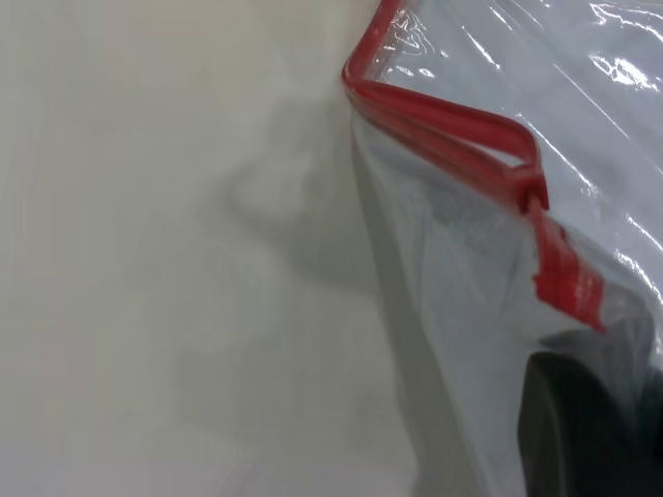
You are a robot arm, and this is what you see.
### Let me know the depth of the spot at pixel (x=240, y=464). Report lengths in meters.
0.232 m

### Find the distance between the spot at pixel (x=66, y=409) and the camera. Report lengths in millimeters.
248 mm

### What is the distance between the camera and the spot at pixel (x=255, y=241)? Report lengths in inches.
11.0 in

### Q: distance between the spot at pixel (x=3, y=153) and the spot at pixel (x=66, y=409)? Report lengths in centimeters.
13.8 cm

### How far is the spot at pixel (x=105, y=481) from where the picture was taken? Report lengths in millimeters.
235 mm

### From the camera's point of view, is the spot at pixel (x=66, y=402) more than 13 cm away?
yes

